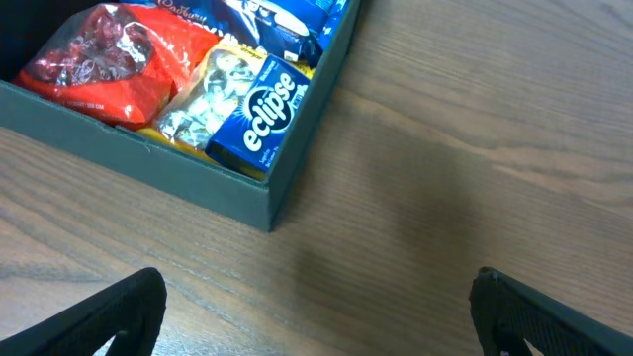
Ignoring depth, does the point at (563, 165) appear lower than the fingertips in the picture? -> no
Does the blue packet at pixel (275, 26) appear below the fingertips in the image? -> no
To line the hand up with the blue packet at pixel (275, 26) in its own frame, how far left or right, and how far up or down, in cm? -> left by 2.8 centimetres, up by 7.4 centimetres
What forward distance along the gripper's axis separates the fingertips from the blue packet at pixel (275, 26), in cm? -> around 17.3 centimetres
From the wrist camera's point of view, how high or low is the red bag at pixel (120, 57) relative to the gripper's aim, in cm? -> up by 5.5 centimetres
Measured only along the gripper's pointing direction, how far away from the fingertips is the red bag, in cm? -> around 15.0 centimetres
